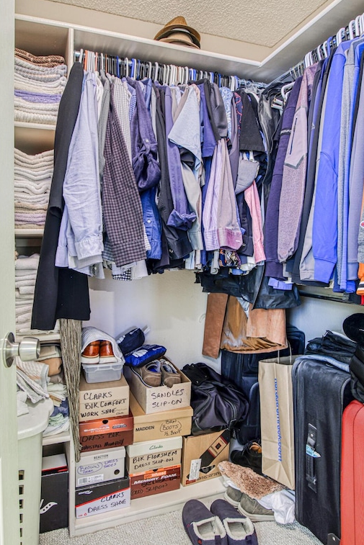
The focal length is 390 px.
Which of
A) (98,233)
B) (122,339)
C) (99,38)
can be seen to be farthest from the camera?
(122,339)

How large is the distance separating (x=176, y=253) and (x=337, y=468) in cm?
107

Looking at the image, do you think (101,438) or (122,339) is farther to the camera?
(122,339)

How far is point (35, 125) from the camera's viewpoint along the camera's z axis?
5.14ft

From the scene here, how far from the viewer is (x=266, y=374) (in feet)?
6.37

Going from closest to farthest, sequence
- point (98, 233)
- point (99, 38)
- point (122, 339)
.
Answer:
1. point (98, 233)
2. point (99, 38)
3. point (122, 339)

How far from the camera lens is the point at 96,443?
1766 millimetres

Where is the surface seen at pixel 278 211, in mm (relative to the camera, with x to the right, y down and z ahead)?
(414, -261, 1633)

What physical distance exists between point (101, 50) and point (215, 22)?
707 mm

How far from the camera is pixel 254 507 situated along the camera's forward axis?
181 cm

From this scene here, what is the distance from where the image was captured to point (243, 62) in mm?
1848

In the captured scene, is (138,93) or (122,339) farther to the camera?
(122,339)

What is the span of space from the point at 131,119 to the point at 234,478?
179 centimetres

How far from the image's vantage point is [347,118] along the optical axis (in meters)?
1.31

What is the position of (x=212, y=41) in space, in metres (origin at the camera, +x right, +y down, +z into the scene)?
(0.18, -1.32, 2.21)

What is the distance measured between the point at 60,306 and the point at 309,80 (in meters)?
1.34

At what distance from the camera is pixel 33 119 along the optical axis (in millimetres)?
1581

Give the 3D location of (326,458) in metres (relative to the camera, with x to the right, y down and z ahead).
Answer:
(0.59, 0.77, 1.55)

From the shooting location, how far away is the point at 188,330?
7.96ft

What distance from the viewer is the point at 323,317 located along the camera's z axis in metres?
2.11

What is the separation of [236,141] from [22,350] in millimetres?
1345

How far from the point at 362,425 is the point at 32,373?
4.26ft
